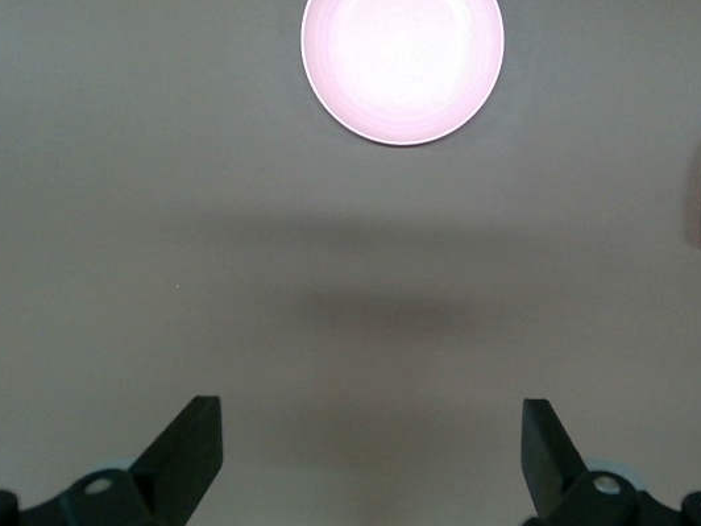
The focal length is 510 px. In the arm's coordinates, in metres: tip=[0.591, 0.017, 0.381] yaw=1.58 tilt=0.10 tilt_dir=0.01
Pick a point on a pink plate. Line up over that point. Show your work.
Pink plate: pixel (403, 30)
Spot straight below the gripper: (396, 206)
Gap right in the picture ≈ 0.012 m
Gap up in the picture ≈ 0.179 m
Picture right, in the arm's axes = (cos(yaw), sin(yaw)) = (cos(1.58), sin(1.58)) = (-0.009, 1.000)
Picture up, in the arm's axes = (-sin(yaw), cos(yaw)) = (-1.000, -0.009)
Move = gap right × picture right + gap up × picture up = 0.012 × (-0.009, 1.000) + 0.179 × (-1.000, -0.009) = (-0.179, 0.010) m
Goal = tip + move = (0.591, 0.017) + (-0.179, 0.010) = (0.412, 0.027) m
Length of the move = √((-0.179)² + 0.010²) = 0.179 m
Lined up before the move (within 0.02 m)? 0.179 ≥ 0.02, so no
